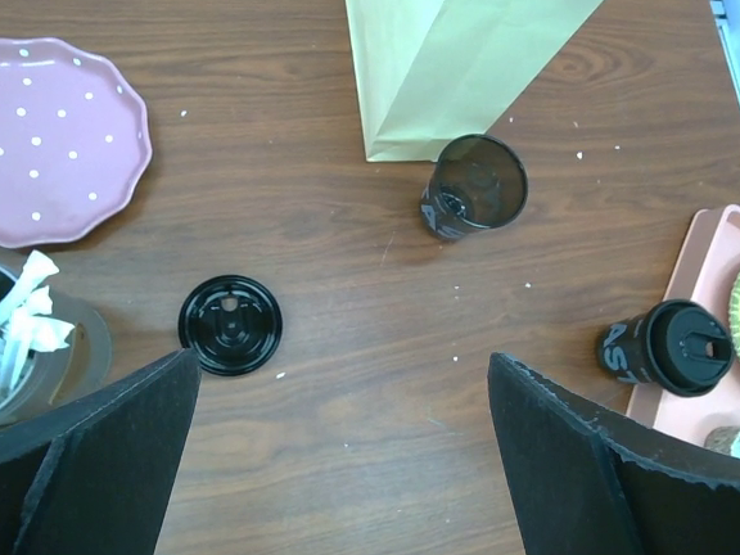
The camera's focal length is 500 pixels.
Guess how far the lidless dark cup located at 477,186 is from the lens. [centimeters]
51.8 centimeters.
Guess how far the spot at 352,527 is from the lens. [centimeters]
45.0 centimeters.
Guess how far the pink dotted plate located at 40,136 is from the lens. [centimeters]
44.9 centimeters.
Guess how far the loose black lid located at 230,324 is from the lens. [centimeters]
45.3 centimeters.
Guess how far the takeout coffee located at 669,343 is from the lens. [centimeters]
44.1 centimeters.
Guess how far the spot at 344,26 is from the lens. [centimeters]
55.5 centimeters.
